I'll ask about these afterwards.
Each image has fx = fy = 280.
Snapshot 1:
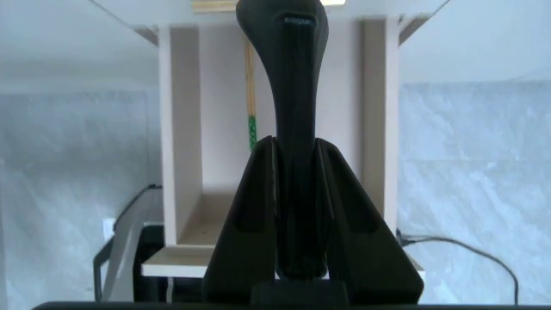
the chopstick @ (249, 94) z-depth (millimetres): 576
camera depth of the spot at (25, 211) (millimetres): 1072
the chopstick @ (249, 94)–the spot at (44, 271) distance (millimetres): 1164
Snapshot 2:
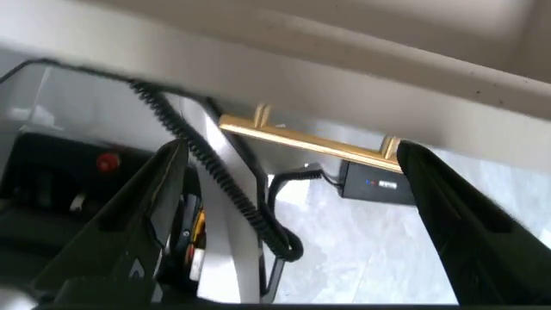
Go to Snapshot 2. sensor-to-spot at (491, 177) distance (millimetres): 686
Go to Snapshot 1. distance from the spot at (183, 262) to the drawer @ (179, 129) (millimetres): 210
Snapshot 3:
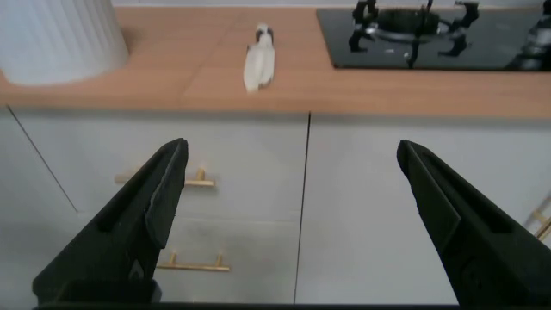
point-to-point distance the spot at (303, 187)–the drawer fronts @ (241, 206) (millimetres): 118
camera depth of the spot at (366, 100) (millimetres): 347
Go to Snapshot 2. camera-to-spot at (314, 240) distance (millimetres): 717
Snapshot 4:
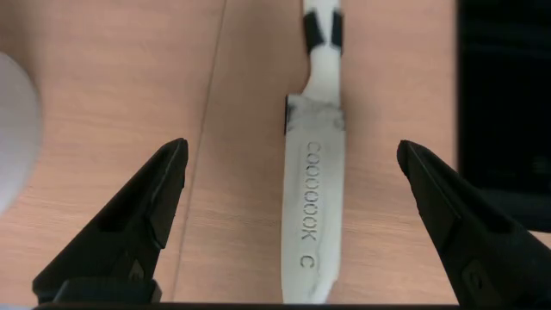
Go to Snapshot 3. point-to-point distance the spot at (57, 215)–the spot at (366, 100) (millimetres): 590
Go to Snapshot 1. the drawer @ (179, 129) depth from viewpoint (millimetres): 464
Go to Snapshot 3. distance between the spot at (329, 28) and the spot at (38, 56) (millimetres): 491
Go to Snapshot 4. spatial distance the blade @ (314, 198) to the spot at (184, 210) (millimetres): 106
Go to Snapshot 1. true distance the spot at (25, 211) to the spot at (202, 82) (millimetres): 1027
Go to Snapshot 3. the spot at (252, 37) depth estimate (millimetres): 540
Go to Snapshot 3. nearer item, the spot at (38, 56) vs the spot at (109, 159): spot at (38, 56)
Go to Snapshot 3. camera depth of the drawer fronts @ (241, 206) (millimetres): 500
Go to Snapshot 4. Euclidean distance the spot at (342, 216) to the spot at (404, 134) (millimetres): 92
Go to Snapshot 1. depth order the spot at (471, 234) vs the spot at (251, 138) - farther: spot at (471, 234)
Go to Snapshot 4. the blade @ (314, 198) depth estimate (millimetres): 218
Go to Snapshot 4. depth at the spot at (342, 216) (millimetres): 228
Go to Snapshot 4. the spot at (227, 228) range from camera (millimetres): 225
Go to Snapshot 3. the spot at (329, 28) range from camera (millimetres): 580
